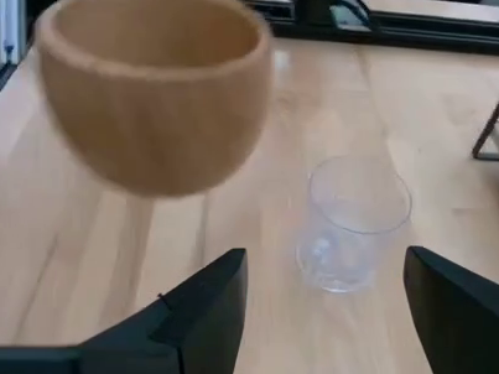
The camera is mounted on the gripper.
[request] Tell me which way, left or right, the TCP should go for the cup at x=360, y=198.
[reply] My answer: right.
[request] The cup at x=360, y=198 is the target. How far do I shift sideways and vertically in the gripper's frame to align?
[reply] Go 48 mm right and 58 mm down.
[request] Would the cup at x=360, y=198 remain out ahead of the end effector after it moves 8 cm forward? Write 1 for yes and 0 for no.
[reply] 1
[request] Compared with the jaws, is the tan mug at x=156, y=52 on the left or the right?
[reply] The tan mug at x=156, y=52? left.
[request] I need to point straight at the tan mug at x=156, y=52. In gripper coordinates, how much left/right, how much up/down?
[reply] It's 76 mm left and 52 mm up.
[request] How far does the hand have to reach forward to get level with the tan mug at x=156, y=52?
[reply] Close to 117 mm.
